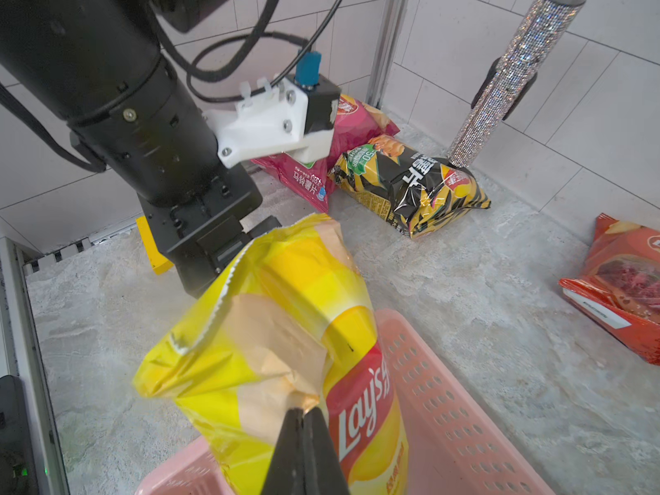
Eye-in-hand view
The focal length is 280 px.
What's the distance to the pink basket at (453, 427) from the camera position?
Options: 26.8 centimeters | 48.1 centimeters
26.8 centimeters
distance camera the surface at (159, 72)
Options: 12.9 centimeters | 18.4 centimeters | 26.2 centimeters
12.9 centimeters
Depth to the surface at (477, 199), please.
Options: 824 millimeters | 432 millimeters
432 millimeters
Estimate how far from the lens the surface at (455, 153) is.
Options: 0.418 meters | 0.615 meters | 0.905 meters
0.418 meters
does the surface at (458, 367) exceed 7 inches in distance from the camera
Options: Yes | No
Yes
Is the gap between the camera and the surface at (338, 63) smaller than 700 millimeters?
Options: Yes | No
Yes
